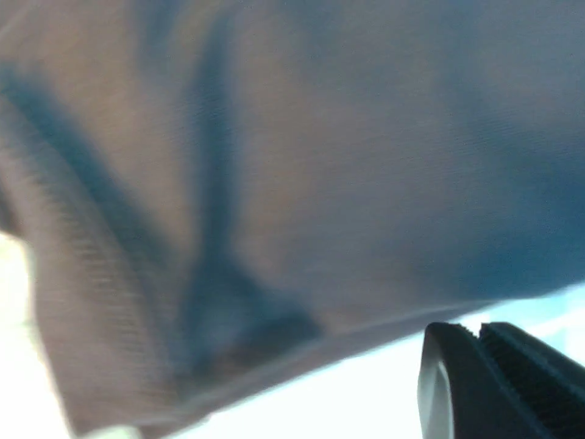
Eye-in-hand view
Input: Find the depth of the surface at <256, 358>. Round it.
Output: 17 centimeters
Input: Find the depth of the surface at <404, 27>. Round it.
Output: 16 centimeters
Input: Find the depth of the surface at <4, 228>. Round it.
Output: 14 centimeters
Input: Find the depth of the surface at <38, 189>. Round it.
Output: 14 centimeters
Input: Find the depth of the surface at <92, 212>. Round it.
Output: 14 centimeters
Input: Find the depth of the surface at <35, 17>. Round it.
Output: 13 centimeters
